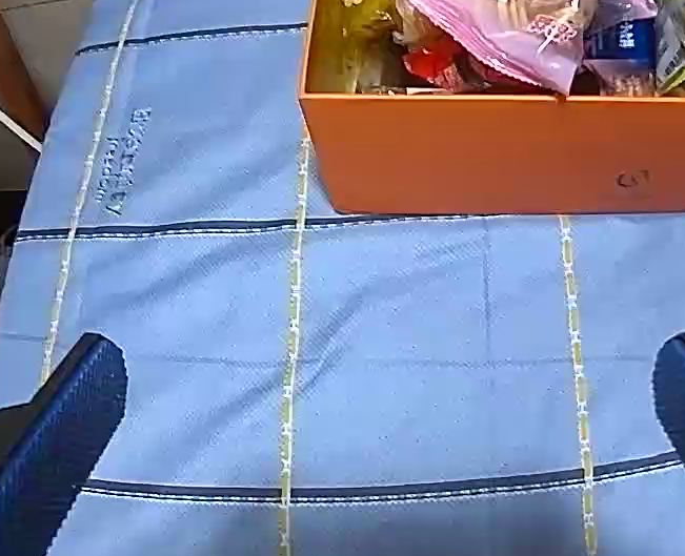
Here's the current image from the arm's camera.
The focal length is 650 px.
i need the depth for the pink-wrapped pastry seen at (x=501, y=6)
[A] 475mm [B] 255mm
B
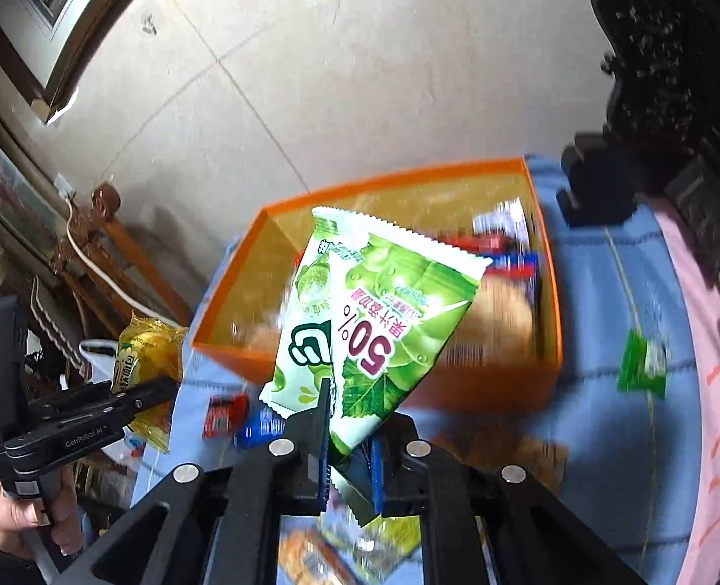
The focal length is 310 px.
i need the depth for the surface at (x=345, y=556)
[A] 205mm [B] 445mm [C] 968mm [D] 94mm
A
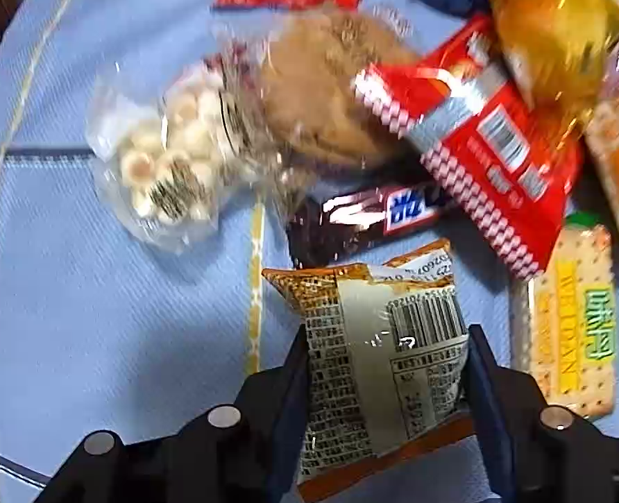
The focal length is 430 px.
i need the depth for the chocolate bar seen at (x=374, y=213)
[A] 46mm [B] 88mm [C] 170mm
C
